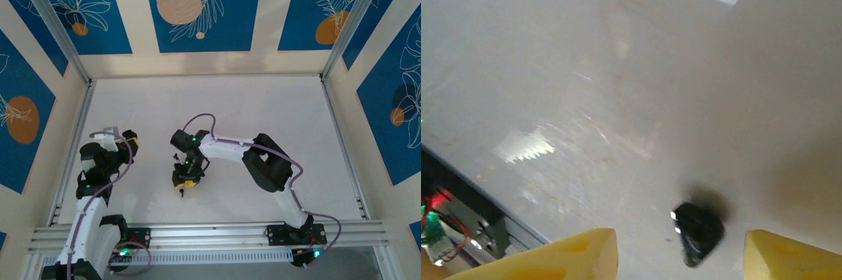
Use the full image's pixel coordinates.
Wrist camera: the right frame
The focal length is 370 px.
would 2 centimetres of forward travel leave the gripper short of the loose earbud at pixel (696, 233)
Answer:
No.
